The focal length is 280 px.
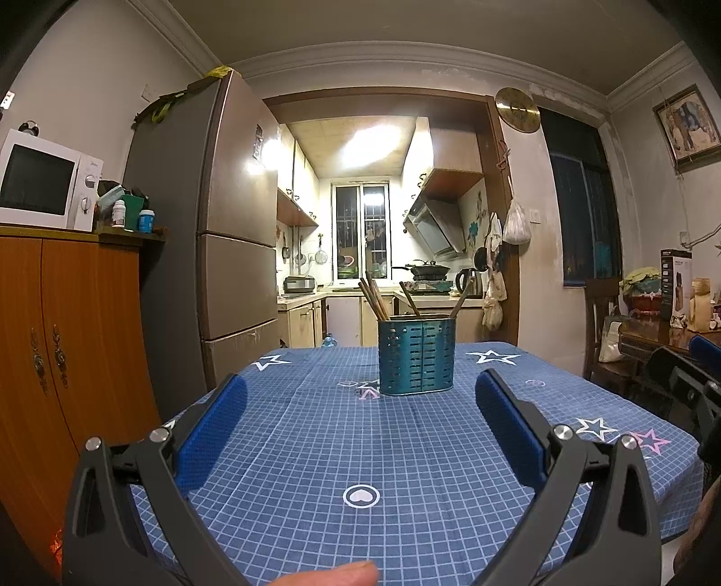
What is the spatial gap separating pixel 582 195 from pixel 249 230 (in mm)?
2156

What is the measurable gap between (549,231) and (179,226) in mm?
1882

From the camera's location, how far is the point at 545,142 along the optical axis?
1.401m

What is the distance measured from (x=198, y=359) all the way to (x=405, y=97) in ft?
5.805

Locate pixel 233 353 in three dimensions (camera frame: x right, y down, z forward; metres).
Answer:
(-0.462, 0.195, 0.908)

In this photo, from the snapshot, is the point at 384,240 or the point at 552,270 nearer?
the point at 552,270

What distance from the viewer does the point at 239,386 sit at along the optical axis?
0.364 feet

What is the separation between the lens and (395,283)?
364.6cm

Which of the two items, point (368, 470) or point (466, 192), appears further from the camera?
point (466, 192)

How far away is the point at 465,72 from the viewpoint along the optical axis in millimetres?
1319

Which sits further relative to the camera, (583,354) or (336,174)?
(336,174)

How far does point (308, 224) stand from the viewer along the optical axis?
3426 millimetres

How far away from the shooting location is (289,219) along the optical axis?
304.8 centimetres

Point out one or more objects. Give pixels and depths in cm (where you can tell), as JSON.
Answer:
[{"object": "blue slotted metal utensil holder", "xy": [416, 355], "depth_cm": 48.7}, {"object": "orange cabinet", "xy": [68, 325]}, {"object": "fridge", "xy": [216, 235], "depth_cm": 82.8}, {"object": "table", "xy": [316, 451], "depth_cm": 31.2}, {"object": "microwave", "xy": [45, 180]}]

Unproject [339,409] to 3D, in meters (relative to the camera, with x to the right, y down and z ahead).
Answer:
(-0.037, 0.186, 0.442)

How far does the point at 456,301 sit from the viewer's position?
1.701 m

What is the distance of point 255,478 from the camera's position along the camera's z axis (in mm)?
246

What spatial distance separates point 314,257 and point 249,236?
2.561 meters
